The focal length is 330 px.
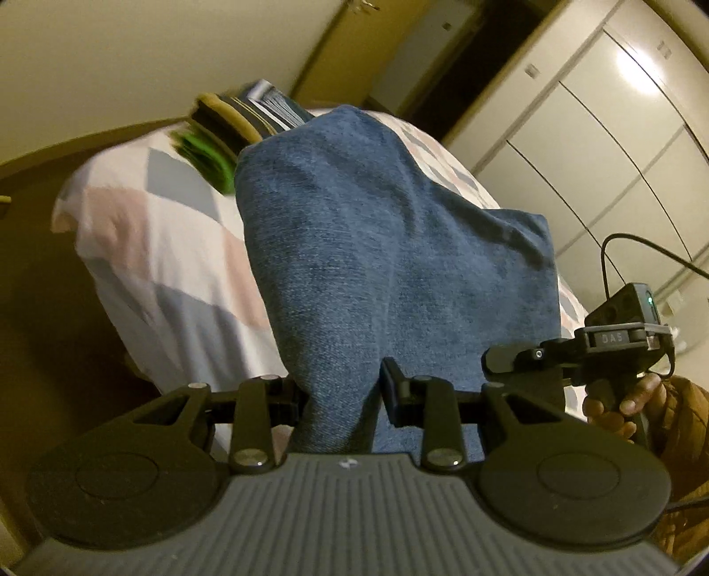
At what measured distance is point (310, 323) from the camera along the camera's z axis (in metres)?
0.119

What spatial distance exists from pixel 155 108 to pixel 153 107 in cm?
1.3

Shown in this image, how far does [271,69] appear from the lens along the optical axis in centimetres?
160.1

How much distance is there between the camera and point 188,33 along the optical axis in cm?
101.1

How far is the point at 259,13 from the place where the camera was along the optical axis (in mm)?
1174

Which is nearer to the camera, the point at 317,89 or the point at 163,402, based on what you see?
the point at 163,402

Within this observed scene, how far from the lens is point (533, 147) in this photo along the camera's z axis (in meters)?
1.944

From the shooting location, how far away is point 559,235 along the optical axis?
207.8 centimetres

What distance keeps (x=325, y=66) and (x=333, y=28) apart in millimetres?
281

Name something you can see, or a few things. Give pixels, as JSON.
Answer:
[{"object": "checked quilt", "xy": [177, 248]}, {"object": "jeans", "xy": [390, 248]}]

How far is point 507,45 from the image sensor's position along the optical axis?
8.172 feet

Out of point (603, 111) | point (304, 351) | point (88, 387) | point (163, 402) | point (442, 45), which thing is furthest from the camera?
point (442, 45)

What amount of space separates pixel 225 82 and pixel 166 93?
0.357m

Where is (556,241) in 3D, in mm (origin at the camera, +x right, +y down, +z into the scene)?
(1493, -322, 2106)

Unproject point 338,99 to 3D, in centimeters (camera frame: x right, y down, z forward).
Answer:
(-12.4, -137.9, 218.2)

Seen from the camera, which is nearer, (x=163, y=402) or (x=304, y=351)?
(x=163, y=402)

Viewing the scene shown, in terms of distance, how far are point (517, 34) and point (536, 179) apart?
6.205 feet

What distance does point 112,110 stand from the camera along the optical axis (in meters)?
1.037
